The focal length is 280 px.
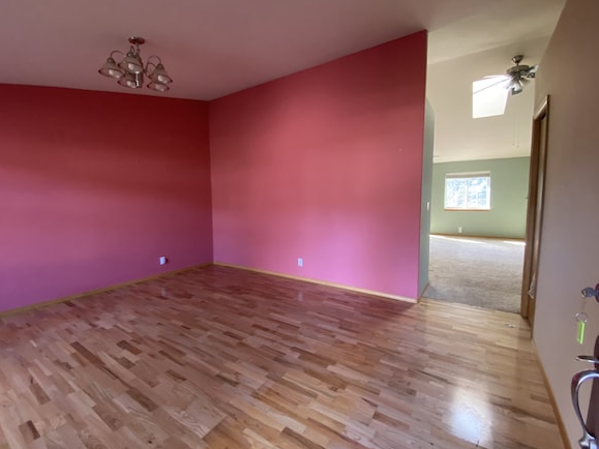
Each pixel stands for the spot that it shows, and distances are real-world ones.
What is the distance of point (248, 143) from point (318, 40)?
1921 mm

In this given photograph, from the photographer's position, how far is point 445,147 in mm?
7524

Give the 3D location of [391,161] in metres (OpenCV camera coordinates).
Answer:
(1.05, -0.72, 3.23)

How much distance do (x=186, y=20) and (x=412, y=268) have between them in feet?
10.9

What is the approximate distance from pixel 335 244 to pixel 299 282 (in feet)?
2.62

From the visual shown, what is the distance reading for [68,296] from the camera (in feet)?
11.3

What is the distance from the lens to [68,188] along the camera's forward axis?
3.39 m

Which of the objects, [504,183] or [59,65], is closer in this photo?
[59,65]

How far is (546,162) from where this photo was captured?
2.29 metres

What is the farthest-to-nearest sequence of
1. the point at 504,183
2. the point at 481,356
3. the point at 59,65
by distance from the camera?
the point at 504,183 > the point at 59,65 > the point at 481,356

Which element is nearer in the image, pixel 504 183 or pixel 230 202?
pixel 230 202

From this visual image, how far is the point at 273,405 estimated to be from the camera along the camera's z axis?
5.60 ft

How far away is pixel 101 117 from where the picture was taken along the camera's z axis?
142 inches

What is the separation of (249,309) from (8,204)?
2958mm

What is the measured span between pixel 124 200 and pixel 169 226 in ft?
2.52

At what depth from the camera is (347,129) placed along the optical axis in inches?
138

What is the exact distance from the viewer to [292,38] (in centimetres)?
288

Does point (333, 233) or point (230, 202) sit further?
point (230, 202)

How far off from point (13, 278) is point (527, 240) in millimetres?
5629

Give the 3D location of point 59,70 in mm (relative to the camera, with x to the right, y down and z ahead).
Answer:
(-2574, -1647, 2861)

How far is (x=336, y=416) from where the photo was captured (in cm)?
162

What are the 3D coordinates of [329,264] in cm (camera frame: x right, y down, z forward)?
(40, 54, 384)

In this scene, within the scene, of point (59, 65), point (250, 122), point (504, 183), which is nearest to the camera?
point (59, 65)
